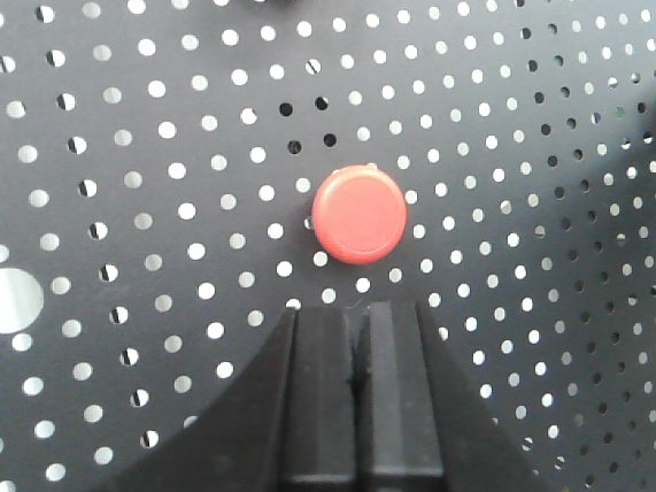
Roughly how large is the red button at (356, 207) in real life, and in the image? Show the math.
Real size ≈ 3.8 cm
Endpoints: (345, 168), (373, 261)
Apparent size = √((373 − 345)² + (261 − 168)²) = 97 px
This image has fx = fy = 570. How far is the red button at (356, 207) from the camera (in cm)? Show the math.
Distance from the camera = focal length × real size ÷ apparent size = 570 × 3.8 ÷ 97 = 22.3 cm
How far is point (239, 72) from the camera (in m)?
0.22
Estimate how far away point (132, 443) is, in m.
0.21
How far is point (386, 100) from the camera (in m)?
0.24
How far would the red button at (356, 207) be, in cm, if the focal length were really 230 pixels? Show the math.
Distance from the camera = focal length × real size ÷ apparent size = 230 × 3.8 ÷ 97 = 9.0 cm
